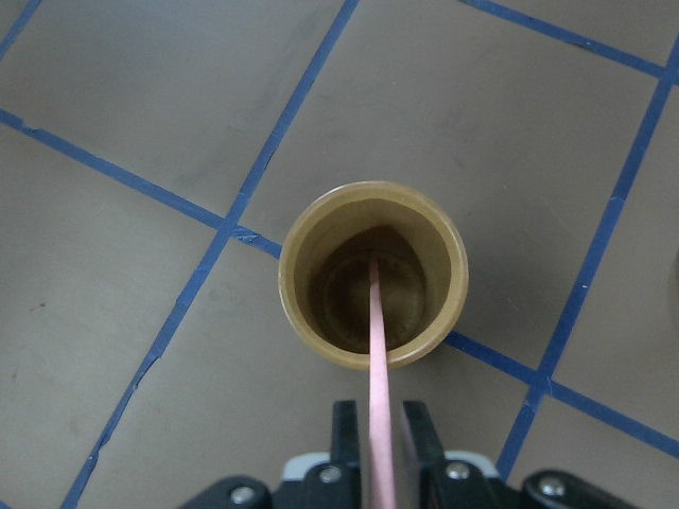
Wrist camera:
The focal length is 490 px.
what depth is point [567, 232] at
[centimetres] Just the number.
33.2
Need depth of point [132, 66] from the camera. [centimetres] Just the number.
38.6
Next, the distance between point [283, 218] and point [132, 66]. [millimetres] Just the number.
177
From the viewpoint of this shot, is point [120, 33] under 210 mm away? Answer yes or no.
No
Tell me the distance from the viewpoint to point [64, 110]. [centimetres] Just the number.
38.4
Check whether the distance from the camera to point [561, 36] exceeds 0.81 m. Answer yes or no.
No
